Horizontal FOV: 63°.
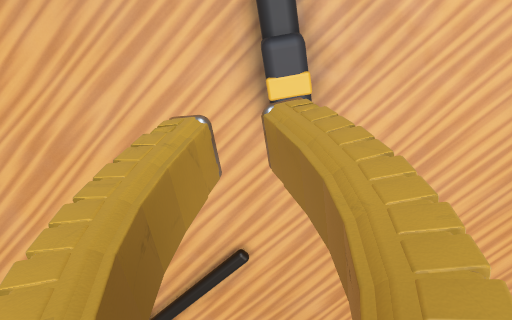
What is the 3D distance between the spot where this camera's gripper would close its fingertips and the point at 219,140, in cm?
28.0

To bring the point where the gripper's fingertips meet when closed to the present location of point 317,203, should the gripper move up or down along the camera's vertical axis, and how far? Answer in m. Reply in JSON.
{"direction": "down", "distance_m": 0.020}

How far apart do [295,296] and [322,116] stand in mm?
458

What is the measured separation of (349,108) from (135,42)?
0.22m

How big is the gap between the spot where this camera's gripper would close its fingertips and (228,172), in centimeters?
29.8

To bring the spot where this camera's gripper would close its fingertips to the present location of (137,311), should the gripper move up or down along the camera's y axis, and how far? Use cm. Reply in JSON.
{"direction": "down", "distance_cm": 4.4}

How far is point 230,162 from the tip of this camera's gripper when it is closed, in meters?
0.29

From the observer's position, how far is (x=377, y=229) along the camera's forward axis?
0.278 ft

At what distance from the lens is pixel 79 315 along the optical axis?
79 mm

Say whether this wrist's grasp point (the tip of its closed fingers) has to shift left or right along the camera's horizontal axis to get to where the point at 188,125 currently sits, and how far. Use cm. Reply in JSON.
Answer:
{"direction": "left", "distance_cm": 1.9}

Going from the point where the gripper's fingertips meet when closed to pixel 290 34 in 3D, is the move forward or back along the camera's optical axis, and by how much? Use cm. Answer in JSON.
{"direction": "forward", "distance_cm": 19.9}

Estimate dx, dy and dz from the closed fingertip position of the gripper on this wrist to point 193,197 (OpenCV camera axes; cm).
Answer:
(-1.6, 2.0, -2.2)

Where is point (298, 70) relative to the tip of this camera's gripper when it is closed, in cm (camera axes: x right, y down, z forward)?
(4.4, -7.4, 20.6)

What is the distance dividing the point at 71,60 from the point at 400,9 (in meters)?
0.32

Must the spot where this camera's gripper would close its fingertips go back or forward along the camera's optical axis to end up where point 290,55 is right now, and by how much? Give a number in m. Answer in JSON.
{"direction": "forward", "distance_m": 0.199}

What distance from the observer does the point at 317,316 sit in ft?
1.87

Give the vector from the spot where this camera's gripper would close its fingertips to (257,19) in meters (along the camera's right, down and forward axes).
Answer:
(0.007, -0.125, 0.222)

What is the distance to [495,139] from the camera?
45.4cm

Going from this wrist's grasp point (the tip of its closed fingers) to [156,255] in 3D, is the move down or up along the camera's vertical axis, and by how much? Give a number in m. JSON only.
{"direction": "down", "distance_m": 0.034}

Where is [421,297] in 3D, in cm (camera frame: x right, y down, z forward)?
(2.7, 2.2, 6.7)
